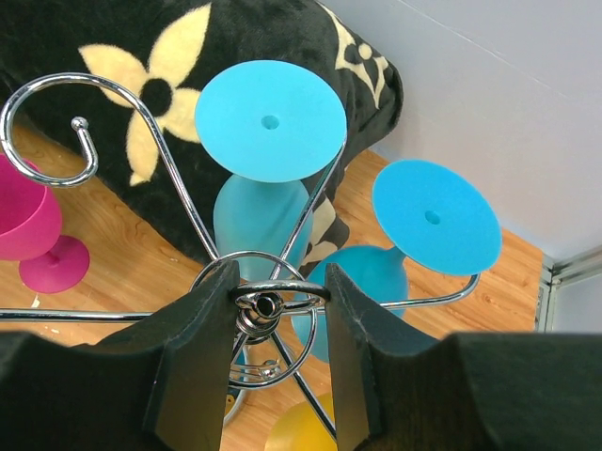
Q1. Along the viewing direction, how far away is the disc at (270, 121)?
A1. around 0.191 m

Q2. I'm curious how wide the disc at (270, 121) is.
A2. around 0.076 m

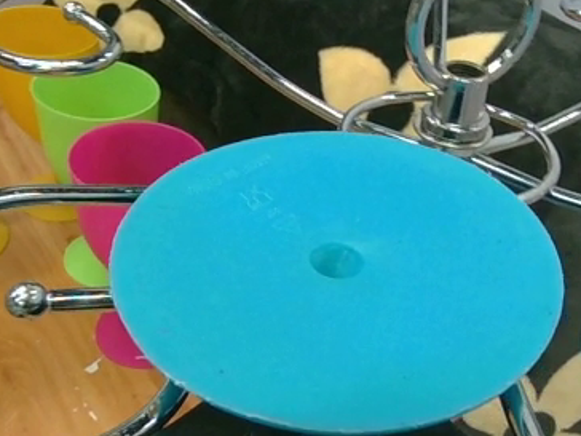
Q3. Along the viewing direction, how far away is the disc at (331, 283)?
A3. around 0.102 m

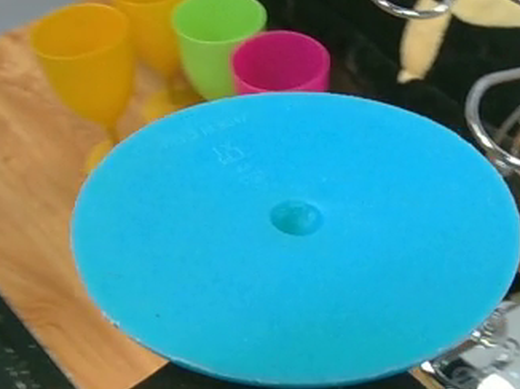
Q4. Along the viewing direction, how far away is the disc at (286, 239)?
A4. around 0.101 m

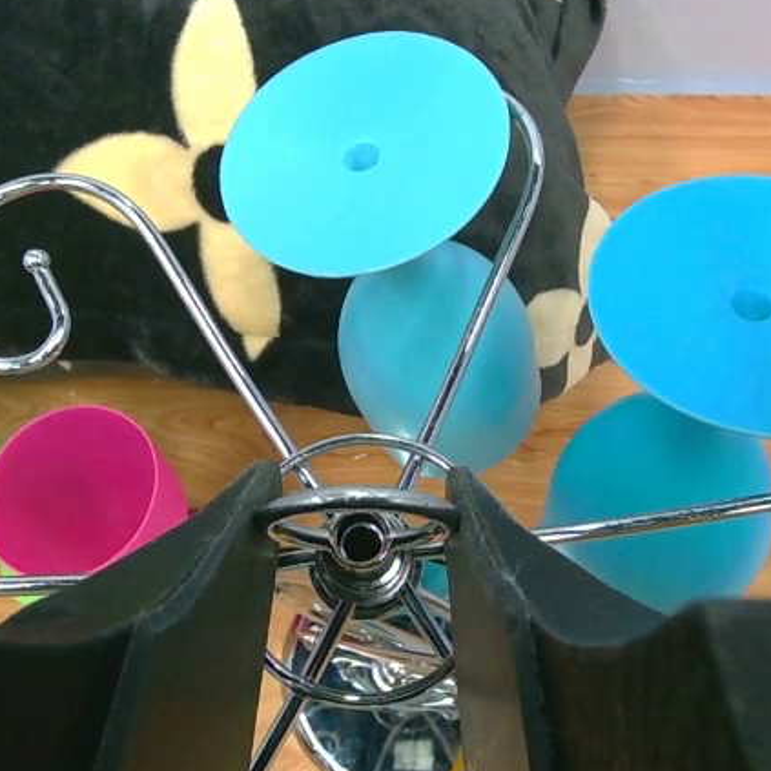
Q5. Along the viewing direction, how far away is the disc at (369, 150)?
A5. around 0.178 m

